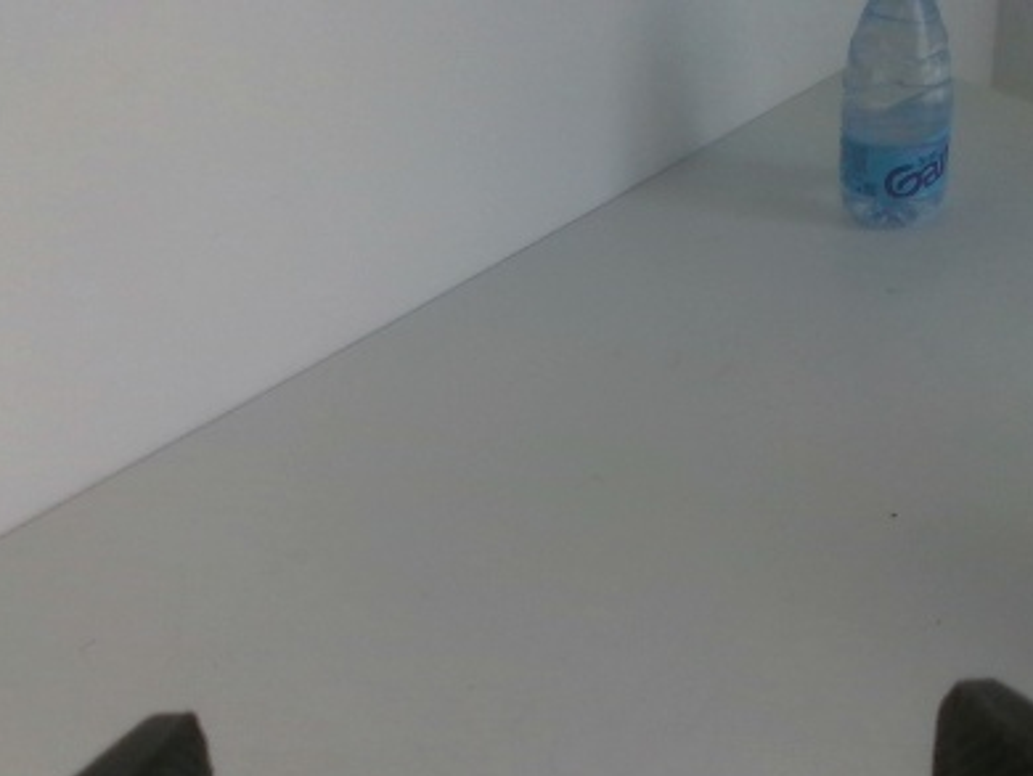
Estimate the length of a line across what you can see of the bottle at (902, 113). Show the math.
Real span ~ 6.3 cm
Edge pixels: (842, 111), (951, 116)
Apparent span = sqrt((951 - 842)**2 + (116 - 111)**2) = 109 px
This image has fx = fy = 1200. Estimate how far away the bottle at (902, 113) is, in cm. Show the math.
Depth = focal length * real span / apparent span = 1200 * 6.3 / 109 = 69.4 cm
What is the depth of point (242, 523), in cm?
66.0
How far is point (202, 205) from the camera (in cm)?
66.4
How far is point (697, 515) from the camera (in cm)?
60.3
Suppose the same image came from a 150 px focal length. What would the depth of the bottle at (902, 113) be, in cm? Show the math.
Depth = focal length * real span / apparent span = 150 * 6.3 / 109 = 8.7 cm
